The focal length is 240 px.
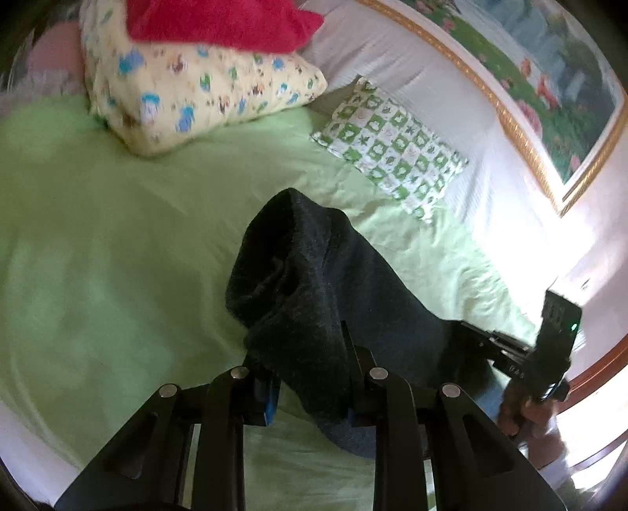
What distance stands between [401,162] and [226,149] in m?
0.373

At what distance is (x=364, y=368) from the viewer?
0.077 m

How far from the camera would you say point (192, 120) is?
0.702 ft

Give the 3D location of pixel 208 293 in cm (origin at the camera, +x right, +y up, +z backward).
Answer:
(-7.8, -2.5, -17.5)

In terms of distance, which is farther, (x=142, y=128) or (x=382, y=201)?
(x=382, y=201)

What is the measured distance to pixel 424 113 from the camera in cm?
45.5

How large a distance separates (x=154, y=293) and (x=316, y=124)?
1.625ft

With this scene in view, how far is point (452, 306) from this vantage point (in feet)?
1.410

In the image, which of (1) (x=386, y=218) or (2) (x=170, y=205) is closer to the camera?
(2) (x=170, y=205)

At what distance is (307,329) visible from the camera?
7.8cm

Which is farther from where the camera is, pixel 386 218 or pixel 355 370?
pixel 386 218

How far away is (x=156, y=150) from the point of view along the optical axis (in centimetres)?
19.2

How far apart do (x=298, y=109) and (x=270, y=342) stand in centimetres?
55.6

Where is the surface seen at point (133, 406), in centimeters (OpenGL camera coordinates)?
(-10.8, -9.0, -9.7)

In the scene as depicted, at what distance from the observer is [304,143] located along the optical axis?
438 mm

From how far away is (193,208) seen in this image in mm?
210

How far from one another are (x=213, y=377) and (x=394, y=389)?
12.7 centimetres

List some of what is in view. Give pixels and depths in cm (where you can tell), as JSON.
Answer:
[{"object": "yellow printed pillow", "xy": [196, 94], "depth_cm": 19.9}, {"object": "green bed sheet", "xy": [117, 235], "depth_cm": 14.4}, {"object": "green-and-white checked pillow", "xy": [397, 149], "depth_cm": 46.4}, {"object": "red blanket", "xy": [223, 19]}]
